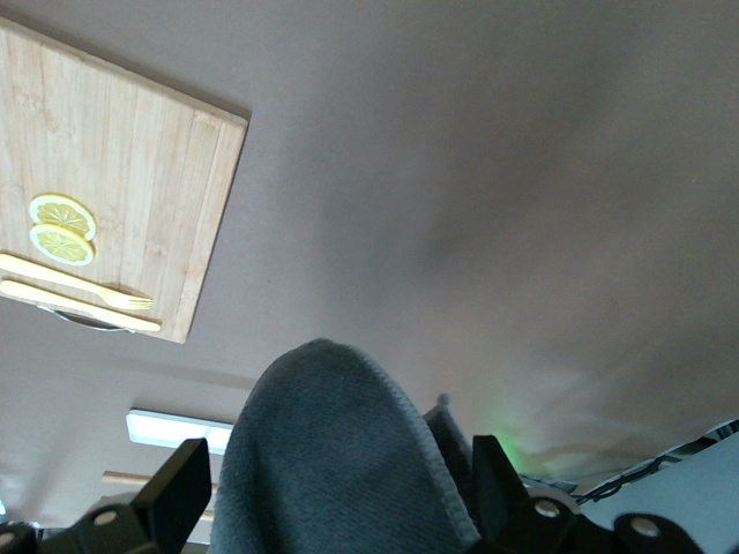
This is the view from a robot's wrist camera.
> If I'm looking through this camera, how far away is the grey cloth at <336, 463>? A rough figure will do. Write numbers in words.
One hundred seventy-seven millimetres
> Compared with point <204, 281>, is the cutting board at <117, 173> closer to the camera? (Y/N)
Y
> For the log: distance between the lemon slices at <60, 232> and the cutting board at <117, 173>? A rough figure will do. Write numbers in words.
One hundred nine millimetres
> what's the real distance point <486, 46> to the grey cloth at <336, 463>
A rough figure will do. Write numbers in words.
Three hundred thirteen millimetres
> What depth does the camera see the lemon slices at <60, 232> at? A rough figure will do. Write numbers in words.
Four hundred fifty millimetres
